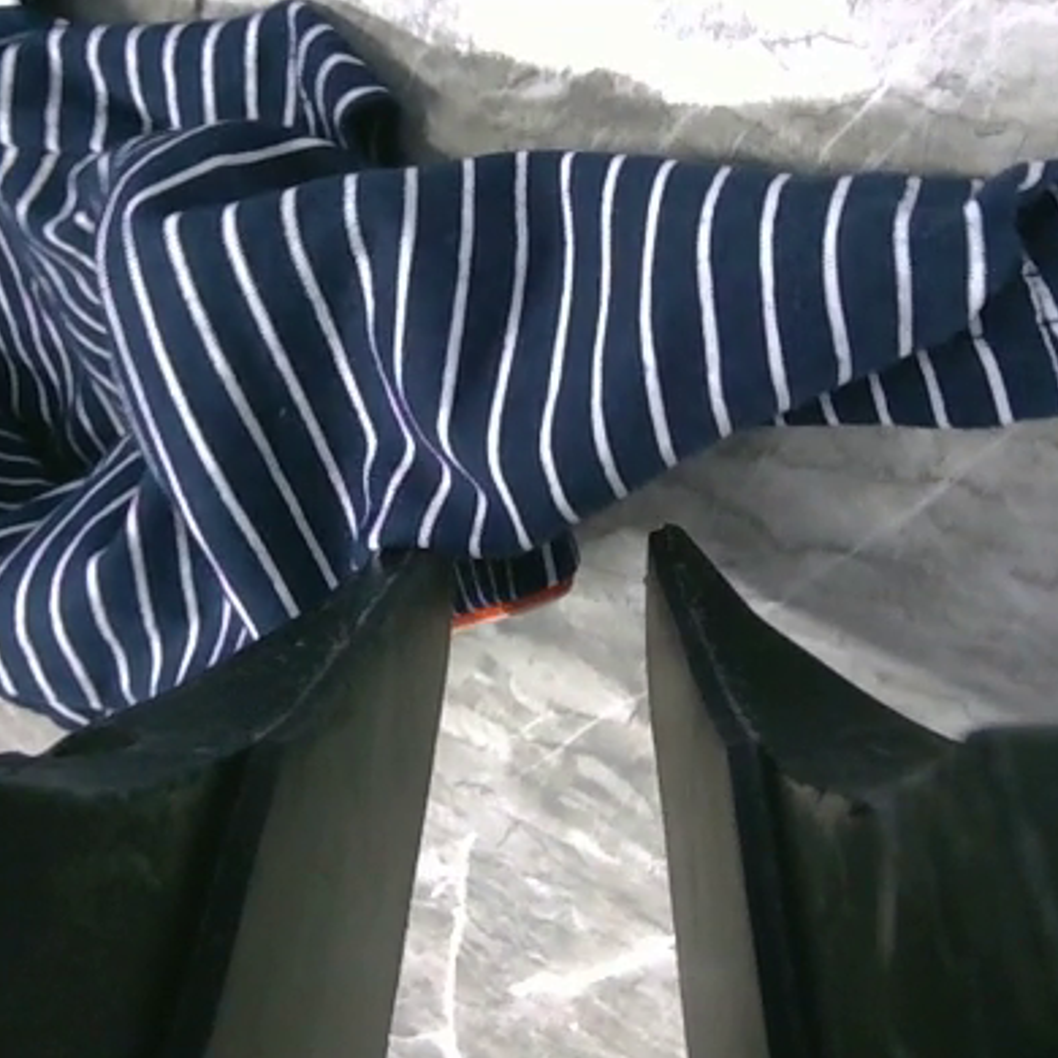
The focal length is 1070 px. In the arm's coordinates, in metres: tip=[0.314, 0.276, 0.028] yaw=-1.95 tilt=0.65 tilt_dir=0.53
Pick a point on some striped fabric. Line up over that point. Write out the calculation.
Striped fabric: at (112, 294)
Spot straight below the gripper: (549, 539)
Error right in the image ≈ -0.049 m
Error up in the image ≈ 0.036 m
Image right, in the arm's axes = (cos(yaw), sin(yaw)) = (cos(-1.95), sin(-1.95)) = (-0.370, -0.929)
Image up, in the arm's axes = (-sin(yaw), cos(yaw)) = (0.929, -0.370)
Move = error right * image right + error up * image up = -0.049 * (-0.370, -0.929) + 0.036 * (0.929, -0.370) = (0.052, 0.032) m
New position = tip + move = (0.314, 0.276) + (0.052, 0.032) = (0.366, 0.308) m
Distance to move = sqrt(0.052^2 + 0.032^2) = 0.061 m
Lined up before the move (within 0.02 m)? 0.061 >= 0.02, so no
